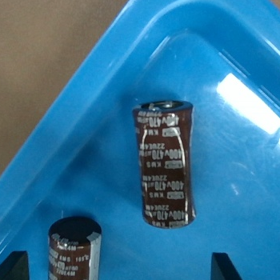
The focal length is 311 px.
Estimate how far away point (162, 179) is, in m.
0.152
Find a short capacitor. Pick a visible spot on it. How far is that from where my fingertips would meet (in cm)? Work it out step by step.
Where the fingertips would meet: pixel (119, 269), depth ≈ 16.4 cm
Short capacitor: pixel (72, 262), depth ≈ 16.6 cm
Ahead = object depth − fingertip depth = 16.6 − 16.4 = 0.2 cm
Right of the fingertips ≈ -2.6 cm
Down from the fingertips ≈ -0.3 cm
Straight-line distance = √(ahead² + right² + down²) = √(0.2² + (-2.6)² + (-0.3)²) = 2.6 cm
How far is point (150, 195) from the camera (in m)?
0.156
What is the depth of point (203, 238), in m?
0.195
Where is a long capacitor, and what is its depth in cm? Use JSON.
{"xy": [165, 163], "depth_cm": 14.9}
